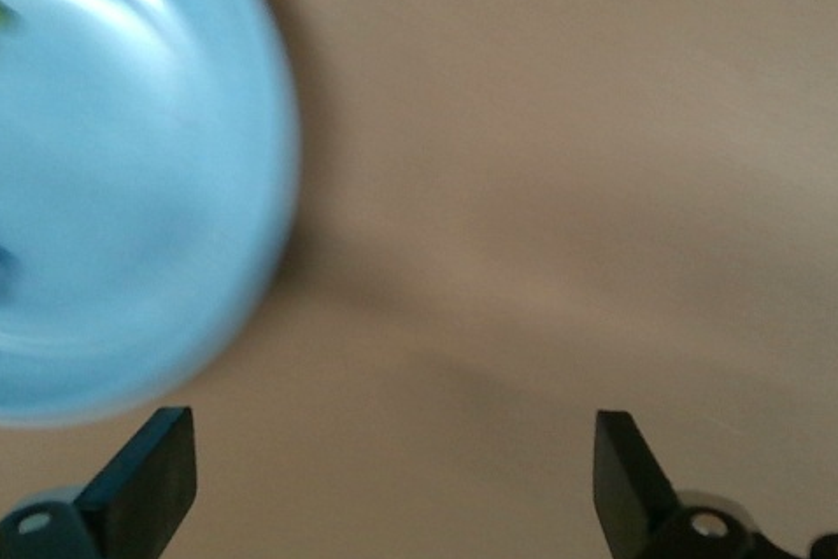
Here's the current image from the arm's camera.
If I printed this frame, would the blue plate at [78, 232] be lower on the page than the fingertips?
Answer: No.
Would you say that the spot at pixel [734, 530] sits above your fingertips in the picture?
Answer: No.
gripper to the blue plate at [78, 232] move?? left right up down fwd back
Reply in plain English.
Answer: In the tool frame, the blue plate is offset from the fingertips by 5 inches to the left, 2 inches up and 3 inches forward.
